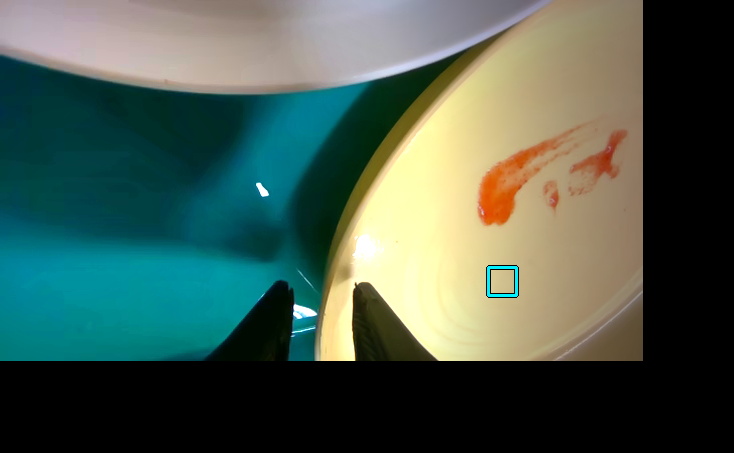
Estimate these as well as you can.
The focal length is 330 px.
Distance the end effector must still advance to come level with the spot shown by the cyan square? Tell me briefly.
1.4 in more.
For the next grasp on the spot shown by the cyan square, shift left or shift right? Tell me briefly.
right
